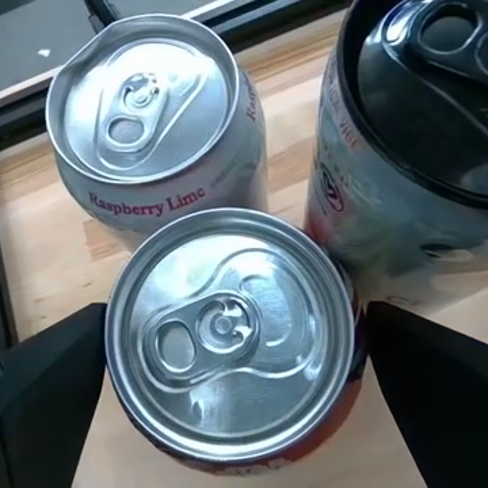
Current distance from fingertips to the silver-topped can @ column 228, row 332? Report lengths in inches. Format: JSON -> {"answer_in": 0.7}
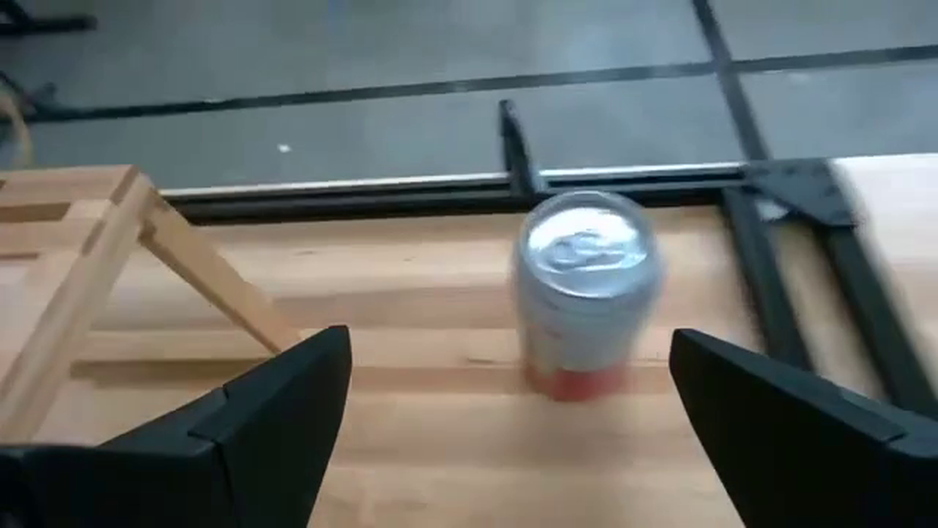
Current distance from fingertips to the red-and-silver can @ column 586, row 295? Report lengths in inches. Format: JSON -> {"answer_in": 3.6}
